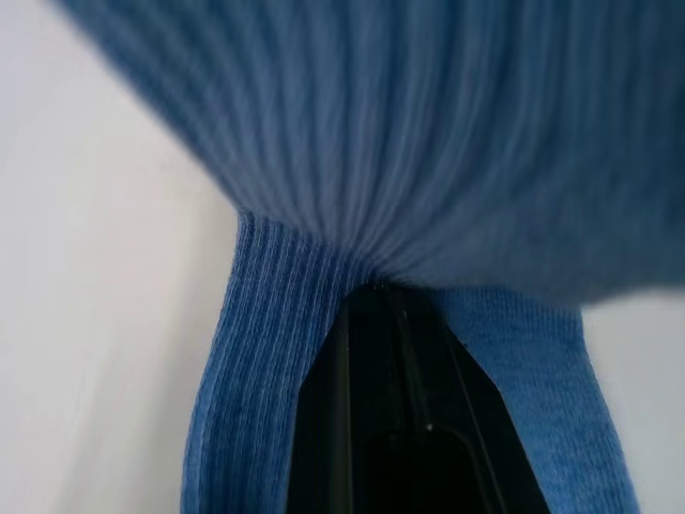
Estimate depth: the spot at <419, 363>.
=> About 6.4 cm
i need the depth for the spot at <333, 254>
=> About 8.7 cm
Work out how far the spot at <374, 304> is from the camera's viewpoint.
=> About 7.8 cm
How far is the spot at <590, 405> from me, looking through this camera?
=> About 9.6 cm
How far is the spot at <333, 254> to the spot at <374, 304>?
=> About 1.5 cm
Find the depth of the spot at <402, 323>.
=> About 7.1 cm
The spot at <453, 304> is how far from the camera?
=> About 9.0 cm
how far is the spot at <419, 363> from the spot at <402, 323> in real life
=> About 0.9 cm
